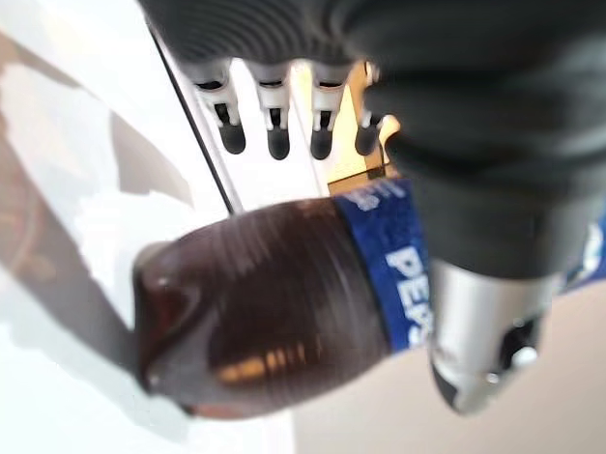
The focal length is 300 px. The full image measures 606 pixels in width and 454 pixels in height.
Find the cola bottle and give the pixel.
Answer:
(284, 303)

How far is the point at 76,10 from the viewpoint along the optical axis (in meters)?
0.135

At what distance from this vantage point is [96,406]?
69 millimetres

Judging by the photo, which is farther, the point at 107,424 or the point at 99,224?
the point at 99,224

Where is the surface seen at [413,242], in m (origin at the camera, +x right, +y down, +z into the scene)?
(0.033, 0.005, 0.090)

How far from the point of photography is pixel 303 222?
0.097 m

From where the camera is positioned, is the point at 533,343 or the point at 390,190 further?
the point at 390,190

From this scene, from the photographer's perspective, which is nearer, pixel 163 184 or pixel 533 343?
pixel 533 343

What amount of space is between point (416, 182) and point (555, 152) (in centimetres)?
2.2

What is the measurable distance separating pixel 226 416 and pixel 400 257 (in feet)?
0.232

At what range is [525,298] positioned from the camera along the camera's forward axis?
0.060 meters

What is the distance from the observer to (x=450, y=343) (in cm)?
7.2

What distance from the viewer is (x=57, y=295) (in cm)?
7.2

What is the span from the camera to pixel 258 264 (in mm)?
90

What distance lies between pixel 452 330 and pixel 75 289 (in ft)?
0.306

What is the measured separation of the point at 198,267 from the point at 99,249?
30 millimetres

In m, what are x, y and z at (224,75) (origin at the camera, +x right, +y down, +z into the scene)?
(-0.025, -0.049, 0.102)

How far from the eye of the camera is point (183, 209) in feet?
0.602
